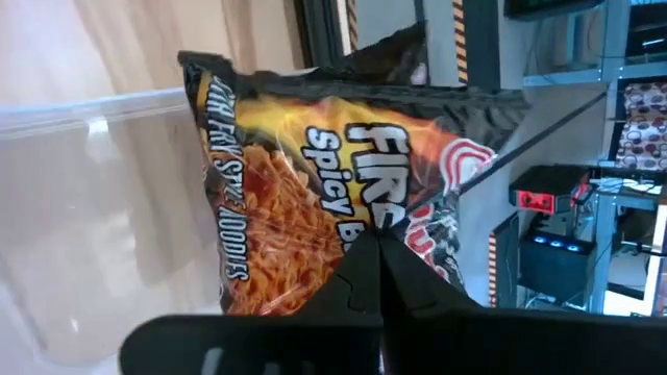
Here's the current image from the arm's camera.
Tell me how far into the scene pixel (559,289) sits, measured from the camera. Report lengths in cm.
Around 262.3 cm
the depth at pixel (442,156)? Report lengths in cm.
Around 9.8 cm
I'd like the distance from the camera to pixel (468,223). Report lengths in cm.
Around 217.5 cm
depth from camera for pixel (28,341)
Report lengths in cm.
Around 15.0 cm
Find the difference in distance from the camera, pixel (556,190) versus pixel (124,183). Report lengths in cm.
Around 220.1 cm
